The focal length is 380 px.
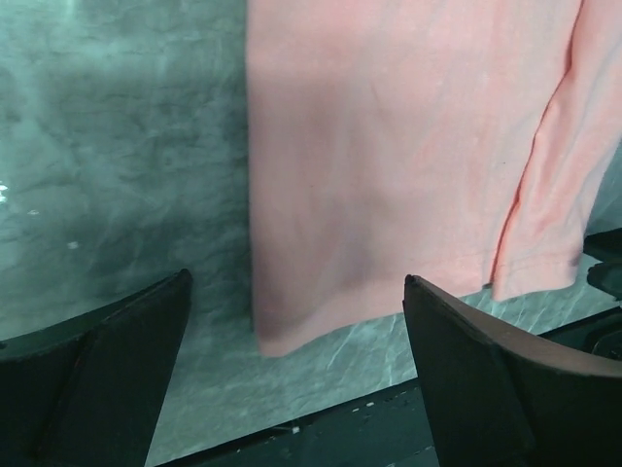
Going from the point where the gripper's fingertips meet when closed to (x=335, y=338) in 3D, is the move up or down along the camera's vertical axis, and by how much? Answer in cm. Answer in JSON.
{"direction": "down", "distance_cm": 3.7}

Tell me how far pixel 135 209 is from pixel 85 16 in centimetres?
5.9

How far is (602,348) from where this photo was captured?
36.1cm

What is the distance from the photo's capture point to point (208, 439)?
18.9cm

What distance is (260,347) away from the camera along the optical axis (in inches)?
7.16

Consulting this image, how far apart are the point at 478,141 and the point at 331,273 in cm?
10.3

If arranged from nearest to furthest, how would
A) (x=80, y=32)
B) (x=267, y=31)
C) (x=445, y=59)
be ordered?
(x=80, y=32) < (x=267, y=31) < (x=445, y=59)

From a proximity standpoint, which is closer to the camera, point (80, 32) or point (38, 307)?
point (80, 32)

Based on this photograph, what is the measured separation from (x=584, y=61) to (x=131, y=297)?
256 millimetres

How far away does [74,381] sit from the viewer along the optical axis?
79 millimetres

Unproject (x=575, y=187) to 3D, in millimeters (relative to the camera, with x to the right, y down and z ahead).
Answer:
(179, -33, 252)

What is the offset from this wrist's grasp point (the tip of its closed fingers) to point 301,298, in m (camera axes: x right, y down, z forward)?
(0.002, 0.012, 0.032)

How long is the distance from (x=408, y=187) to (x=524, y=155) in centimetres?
8.4

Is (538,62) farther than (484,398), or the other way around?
(538,62)

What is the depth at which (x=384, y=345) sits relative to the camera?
0.23 meters

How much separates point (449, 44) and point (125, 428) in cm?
18.7

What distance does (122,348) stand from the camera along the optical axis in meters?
0.10

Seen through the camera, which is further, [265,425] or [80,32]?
[265,425]

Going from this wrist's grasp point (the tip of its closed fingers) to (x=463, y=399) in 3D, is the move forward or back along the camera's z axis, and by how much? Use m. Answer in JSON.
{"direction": "back", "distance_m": 0.059}

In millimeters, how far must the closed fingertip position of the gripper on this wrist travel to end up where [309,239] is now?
28

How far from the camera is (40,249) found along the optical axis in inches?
4.89

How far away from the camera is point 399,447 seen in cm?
26.9

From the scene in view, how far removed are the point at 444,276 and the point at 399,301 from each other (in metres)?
0.03

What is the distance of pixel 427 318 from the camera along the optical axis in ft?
0.39

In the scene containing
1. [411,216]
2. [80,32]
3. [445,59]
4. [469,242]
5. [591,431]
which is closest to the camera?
[591,431]

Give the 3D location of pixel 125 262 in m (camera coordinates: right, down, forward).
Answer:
(-0.067, 0.010, 0.138)

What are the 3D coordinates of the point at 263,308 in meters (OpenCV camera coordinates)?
(-0.021, 0.033, 0.172)
